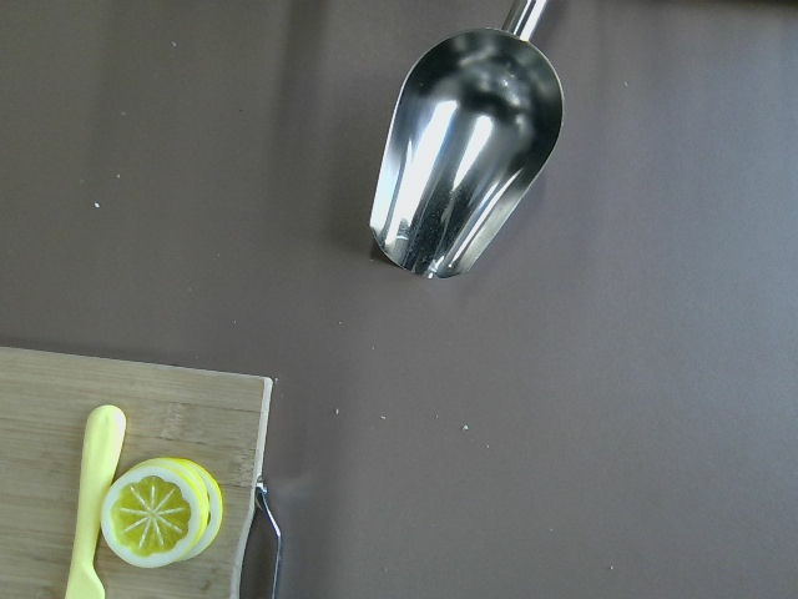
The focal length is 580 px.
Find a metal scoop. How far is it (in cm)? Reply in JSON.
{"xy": [478, 115], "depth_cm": 34.9}
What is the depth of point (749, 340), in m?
0.357
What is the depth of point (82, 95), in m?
0.379
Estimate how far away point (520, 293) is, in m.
0.362
